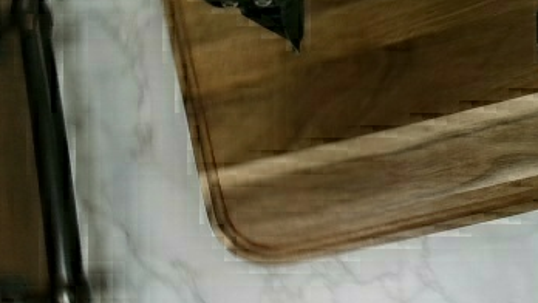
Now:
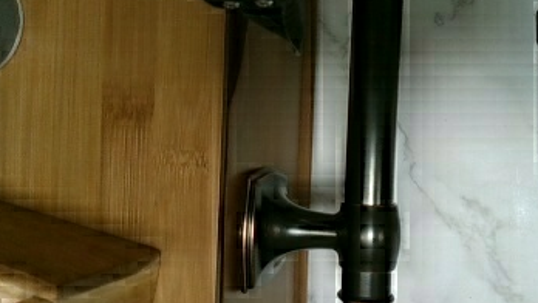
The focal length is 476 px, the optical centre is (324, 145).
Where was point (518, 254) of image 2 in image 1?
[210, 289]
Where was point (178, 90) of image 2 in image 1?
out of view
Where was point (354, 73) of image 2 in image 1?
[43, 201]
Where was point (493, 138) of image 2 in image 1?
[180, 217]
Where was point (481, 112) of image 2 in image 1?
[170, 202]
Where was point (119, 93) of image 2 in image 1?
out of view
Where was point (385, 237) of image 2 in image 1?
[76, 296]
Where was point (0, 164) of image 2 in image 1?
out of view
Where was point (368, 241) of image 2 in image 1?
[65, 302]
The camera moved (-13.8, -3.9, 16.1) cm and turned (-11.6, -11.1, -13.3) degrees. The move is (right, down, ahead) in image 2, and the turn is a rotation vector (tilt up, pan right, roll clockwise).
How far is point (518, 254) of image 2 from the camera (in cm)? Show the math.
In image 1: (210, 289)
Lens distortion: small
Corrected for the turn = (210, 289) rotated by (11.6, 11.1, 13.3) degrees = (289, 169)
Shift in x = 289 - 518 = -229 px
Pixels from centre = 289 - 324 = -35 px
Depth = (focal length * move right - pixels from centre * move ahead) / shift = (476 * (-13.8) - (-35) * 16.1) / (-229) = (-6568.8 - (-563.5)) / (-229) = -6005.3 / (-229) = 26.2 cm
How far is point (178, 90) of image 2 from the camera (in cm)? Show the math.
In image 1: out of view, so can't triangulate
Depth by eye: about 17.2 cm
